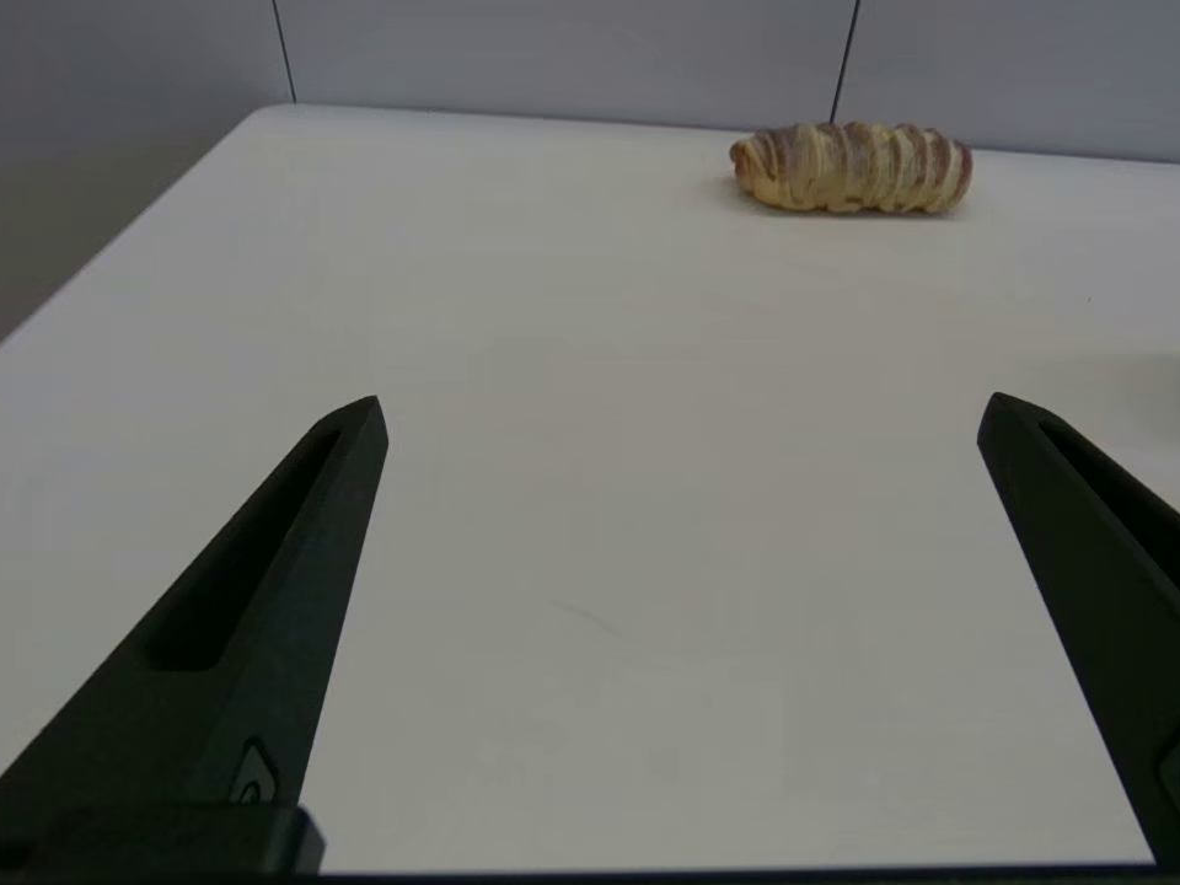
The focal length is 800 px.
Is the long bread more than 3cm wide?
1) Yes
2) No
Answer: 1)
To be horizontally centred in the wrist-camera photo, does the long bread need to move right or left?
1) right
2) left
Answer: 2)
